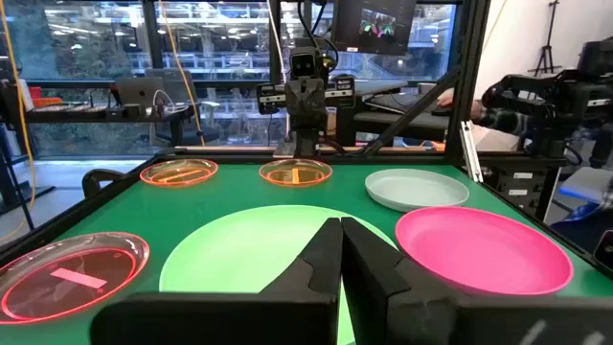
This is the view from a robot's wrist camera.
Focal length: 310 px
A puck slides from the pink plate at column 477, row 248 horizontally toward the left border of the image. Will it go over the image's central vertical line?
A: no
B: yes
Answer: B
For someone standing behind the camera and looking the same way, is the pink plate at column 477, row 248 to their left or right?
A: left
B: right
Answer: B
